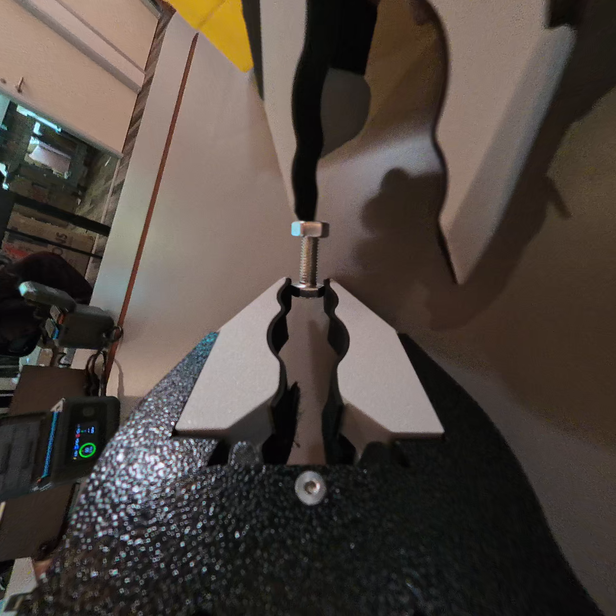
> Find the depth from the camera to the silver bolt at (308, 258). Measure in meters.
approx. 0.129 m
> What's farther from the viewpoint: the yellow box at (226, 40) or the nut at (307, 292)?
the yellow box
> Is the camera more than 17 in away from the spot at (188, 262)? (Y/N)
N
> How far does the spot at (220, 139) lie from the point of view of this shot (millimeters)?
approx. 281 mm
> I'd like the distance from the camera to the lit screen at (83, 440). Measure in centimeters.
approx. 25.1 cm
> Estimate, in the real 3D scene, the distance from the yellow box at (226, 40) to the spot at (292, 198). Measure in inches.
approx. 9.1 in
